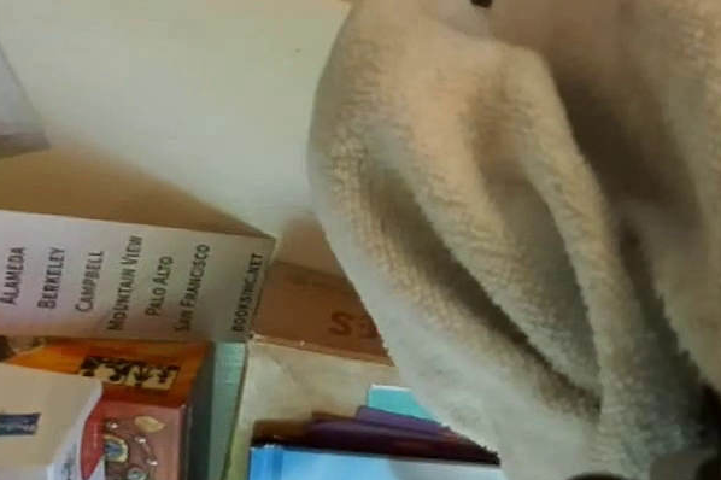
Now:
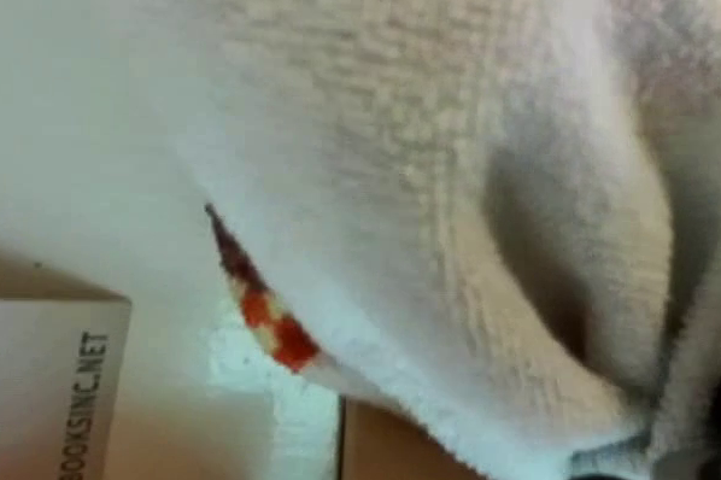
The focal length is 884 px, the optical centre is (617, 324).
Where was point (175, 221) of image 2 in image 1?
[186, 172]
